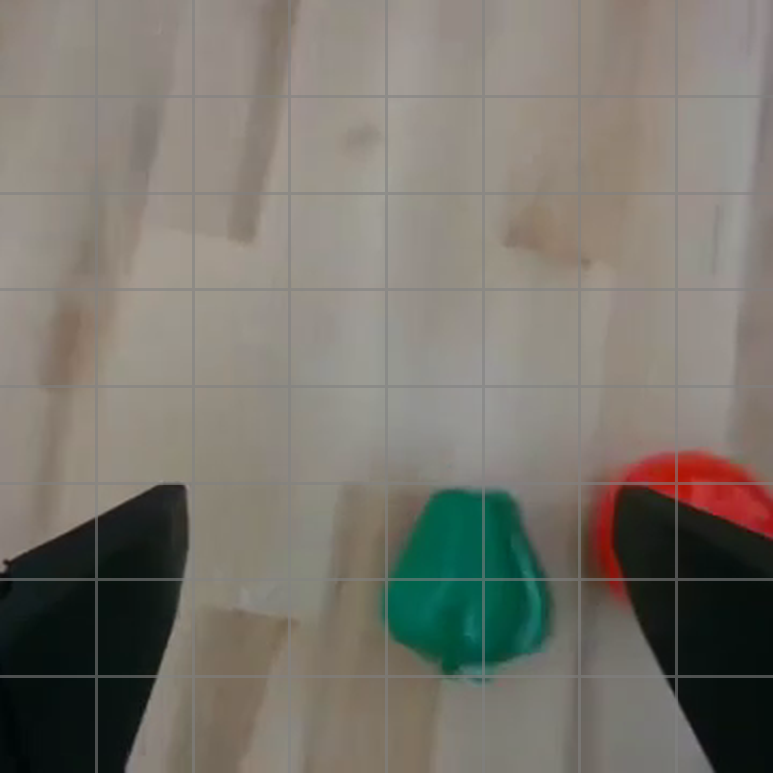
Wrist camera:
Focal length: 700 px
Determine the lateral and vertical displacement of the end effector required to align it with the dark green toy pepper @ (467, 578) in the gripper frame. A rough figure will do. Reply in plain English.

Roughly 3 cm right and 9 cm down.

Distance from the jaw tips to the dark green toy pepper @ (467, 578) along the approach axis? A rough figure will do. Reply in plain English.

About 11 cm along the axis.

